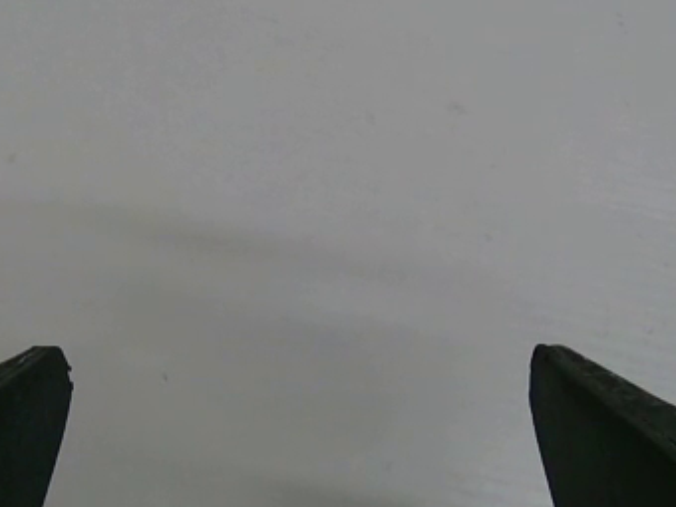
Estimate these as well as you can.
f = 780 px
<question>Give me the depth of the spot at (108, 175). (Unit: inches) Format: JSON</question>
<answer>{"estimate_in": 10.2}</answer>
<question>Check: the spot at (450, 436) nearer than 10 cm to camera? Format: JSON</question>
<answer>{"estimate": false}</answer>
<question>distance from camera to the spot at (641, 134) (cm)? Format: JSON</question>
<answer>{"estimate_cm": 27.3}</answer>
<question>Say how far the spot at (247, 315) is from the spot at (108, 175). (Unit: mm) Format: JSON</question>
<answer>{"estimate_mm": 72}</answer>
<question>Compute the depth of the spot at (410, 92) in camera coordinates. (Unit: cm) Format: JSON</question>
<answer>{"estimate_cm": 28.2}</answer>
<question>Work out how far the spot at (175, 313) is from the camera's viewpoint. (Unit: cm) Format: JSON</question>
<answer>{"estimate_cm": 23.2}</answer>
